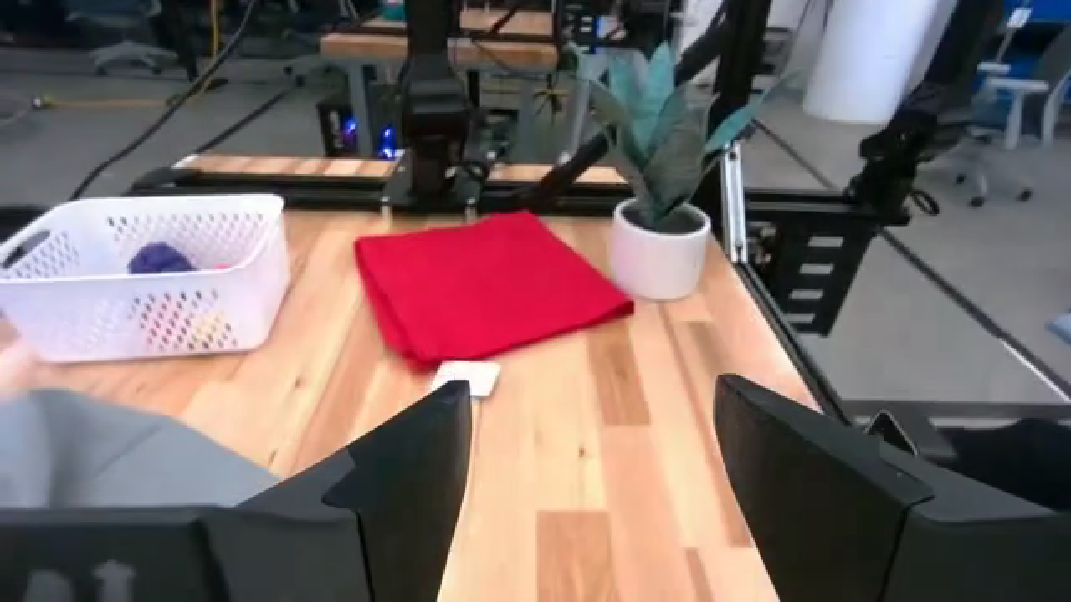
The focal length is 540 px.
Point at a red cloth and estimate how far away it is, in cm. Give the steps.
Position in the image: (481, 286)
Edge pixels: (372, 307), (590, 266)
Span in the image = sqrt((590 - 372)^2 + (307 - 266)^2) = 222 px
Actual span ≈ 22.8 cm
Depth = focal length * actual span / span in the image = 540 * 22.8 / 222 = 55.5 cm
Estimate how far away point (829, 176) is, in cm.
327.5
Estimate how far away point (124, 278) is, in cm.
39.0
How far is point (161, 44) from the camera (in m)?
4.42
